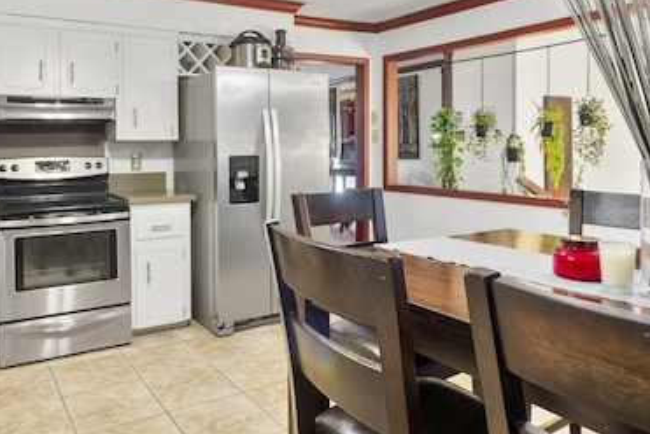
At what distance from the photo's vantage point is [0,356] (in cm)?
283

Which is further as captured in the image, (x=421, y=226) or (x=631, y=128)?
(x=421, y=226)

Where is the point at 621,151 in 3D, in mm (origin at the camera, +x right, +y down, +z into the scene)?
(2477, -587, 4918)

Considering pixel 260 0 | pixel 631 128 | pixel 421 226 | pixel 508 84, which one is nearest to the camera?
pixel 631 128

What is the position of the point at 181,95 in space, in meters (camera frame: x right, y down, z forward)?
(-1.06, -0.89, 3.72)

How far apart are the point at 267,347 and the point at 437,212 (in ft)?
6.38

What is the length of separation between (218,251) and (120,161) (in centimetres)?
103

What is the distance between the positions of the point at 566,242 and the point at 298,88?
2421 mm

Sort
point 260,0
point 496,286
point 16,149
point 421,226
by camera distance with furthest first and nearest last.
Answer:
point 421,226 → point 260,0 → point 16,149 → point 496,286

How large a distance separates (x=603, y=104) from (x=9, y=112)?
4.38 m

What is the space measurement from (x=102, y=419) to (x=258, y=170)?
1.78 m

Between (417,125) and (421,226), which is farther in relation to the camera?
(417,125)

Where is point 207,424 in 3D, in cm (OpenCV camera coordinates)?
(-54, 93, 244)

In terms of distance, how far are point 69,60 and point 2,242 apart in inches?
48.4

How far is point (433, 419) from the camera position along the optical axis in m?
1.29

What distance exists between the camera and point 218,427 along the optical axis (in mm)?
2415

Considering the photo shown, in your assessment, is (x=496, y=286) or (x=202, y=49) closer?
(x=496, y=286)

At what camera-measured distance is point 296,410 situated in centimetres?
130

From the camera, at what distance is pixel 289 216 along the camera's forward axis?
3772 mm

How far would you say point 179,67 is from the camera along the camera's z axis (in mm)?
3686

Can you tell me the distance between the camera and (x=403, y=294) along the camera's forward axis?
2.87 ft

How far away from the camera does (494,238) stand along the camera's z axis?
2.21 m

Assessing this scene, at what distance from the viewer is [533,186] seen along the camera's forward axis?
16.8 ft
